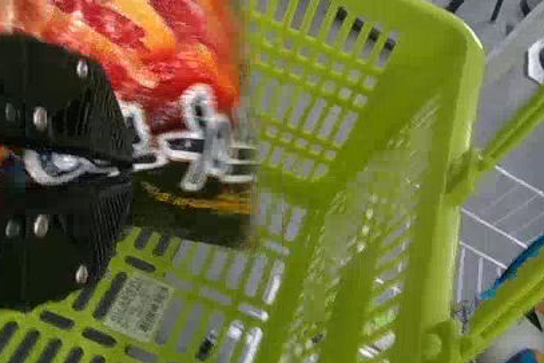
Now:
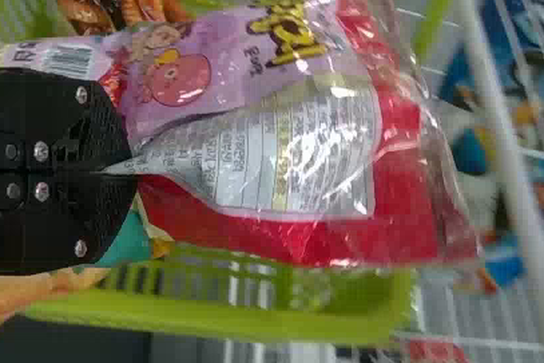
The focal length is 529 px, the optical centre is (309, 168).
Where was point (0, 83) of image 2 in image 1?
on the gripper
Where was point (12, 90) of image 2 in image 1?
on the gripper
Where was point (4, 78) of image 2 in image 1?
on the gripper
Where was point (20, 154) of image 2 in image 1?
on the gripper
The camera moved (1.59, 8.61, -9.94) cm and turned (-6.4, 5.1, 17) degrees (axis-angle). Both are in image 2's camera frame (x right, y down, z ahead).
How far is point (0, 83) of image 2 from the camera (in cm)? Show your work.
Match in image 1: it moves with the camera, so can't triangulate
Depth by eye ≈ 11.3 cm
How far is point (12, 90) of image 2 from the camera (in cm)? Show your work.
Match in image 1: it moves with the camera, so can't triangulate
Depth by eye ≈ 11.7 cm
